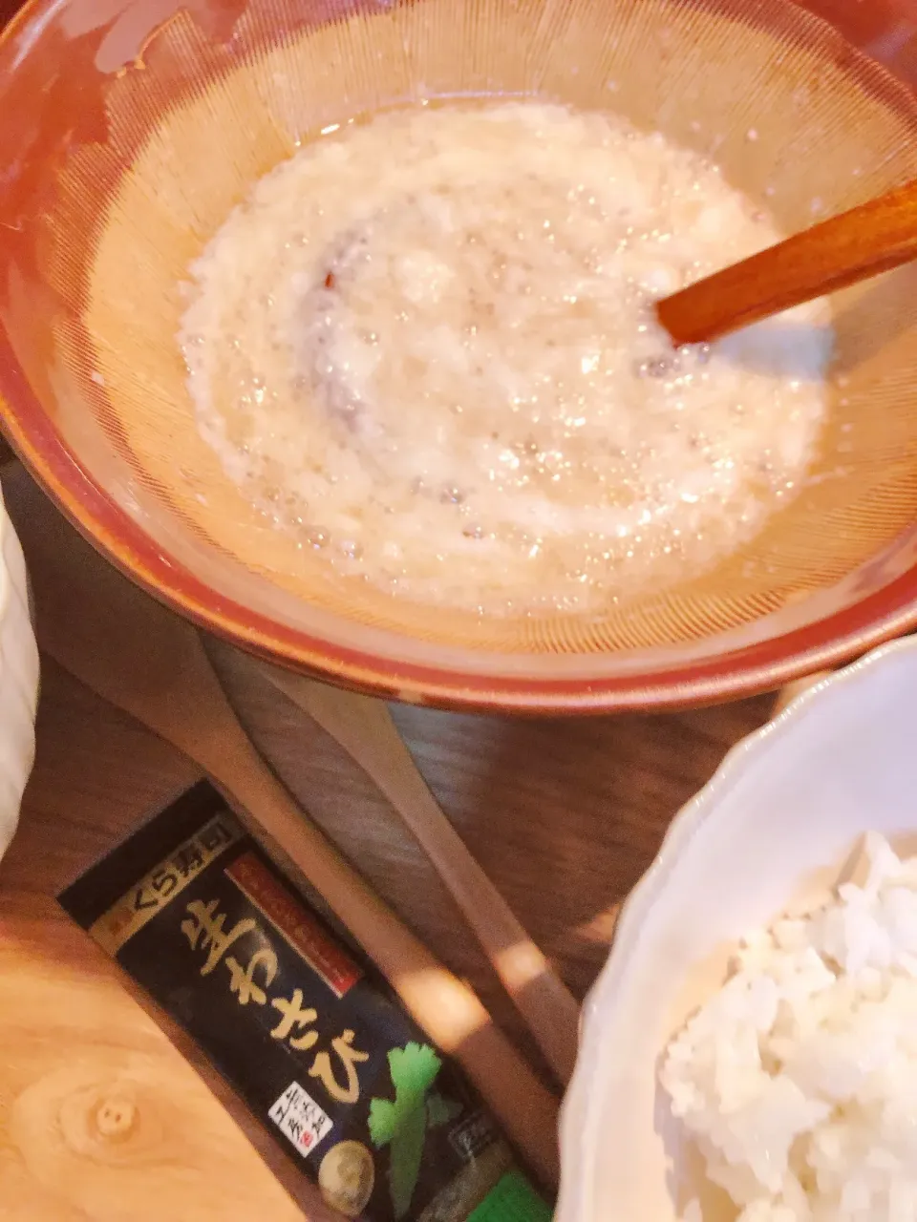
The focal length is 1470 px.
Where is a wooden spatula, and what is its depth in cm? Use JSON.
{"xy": [446, 858], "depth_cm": 31.1}
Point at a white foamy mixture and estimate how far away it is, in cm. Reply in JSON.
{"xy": [499, 361], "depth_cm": 35.5}
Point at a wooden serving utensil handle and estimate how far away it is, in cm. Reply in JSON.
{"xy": [406, 967], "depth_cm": 30.2}
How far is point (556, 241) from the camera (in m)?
0.38
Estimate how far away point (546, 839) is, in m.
0.32
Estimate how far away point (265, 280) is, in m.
0.36
